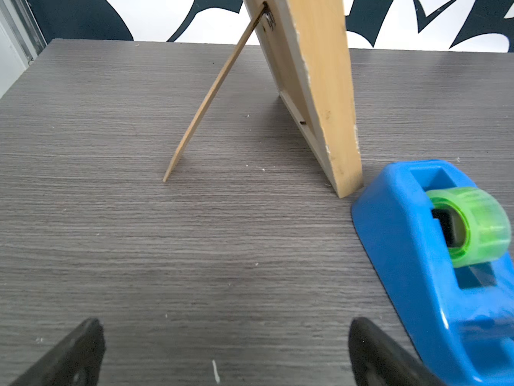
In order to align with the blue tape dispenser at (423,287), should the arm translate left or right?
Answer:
Right
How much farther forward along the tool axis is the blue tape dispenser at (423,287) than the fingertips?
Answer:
4.0 centimetres
